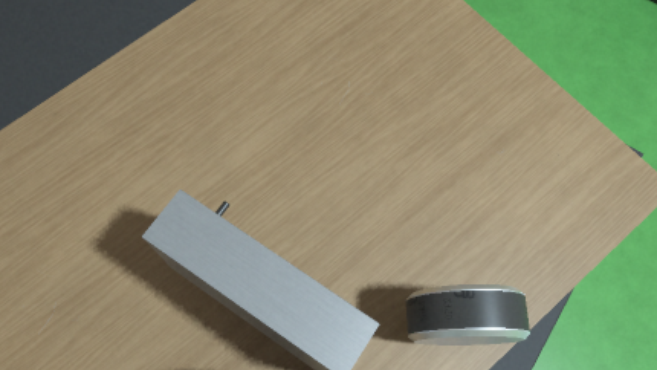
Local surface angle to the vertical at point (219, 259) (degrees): 90 deg
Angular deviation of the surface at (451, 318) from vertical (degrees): 59 deg
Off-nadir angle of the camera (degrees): 22 deg
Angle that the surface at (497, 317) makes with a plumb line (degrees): 80 deg
